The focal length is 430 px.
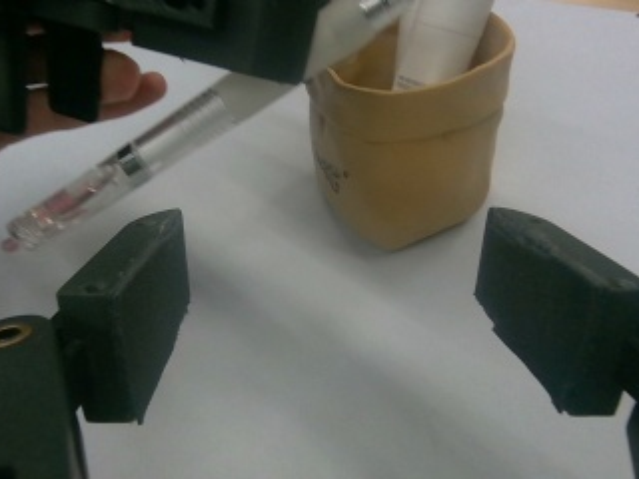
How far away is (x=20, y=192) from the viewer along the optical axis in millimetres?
252

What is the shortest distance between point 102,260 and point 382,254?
0.416ft

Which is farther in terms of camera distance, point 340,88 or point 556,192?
point 556,192

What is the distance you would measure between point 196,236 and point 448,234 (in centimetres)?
11.7

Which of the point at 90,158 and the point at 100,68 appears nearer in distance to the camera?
the point at 100,68

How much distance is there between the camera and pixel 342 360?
0.516ft

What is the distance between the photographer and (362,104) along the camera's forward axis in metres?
0.14

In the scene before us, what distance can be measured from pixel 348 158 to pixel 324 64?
6.1cm

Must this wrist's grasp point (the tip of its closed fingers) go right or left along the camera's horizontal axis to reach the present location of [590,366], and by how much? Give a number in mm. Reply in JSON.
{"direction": "right", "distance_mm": 43}

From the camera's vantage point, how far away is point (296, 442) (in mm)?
140

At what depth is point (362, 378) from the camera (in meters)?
0.15

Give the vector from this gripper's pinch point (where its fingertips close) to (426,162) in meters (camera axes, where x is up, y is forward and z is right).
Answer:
(0.035, 0.037, 0.032)

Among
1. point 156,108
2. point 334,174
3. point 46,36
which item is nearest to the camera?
point 46,36

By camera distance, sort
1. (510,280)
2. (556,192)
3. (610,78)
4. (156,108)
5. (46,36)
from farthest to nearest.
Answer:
(156,108)
(610,78)
(556,192)
(46,36)
(510,280)

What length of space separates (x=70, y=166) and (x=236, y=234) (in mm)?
135

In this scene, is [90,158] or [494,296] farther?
[90,158]

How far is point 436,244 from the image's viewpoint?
187 millimetres

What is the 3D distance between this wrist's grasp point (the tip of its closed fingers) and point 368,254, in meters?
0.08

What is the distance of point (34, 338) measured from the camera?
0.07 metres

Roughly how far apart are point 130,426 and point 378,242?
0.12 m

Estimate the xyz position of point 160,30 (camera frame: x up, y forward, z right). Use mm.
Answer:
(45, 92, -35)

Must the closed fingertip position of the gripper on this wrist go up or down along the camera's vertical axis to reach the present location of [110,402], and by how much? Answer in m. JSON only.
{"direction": "down", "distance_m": 0.020}

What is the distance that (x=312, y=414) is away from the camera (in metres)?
0.14

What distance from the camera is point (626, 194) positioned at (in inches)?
7.58

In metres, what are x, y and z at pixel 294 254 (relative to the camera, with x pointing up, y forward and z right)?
(-0.007, 0.193, -0.011)

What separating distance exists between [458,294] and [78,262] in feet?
0.58

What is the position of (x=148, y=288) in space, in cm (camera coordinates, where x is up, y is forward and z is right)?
(-0.9, 8.2, -3.3)
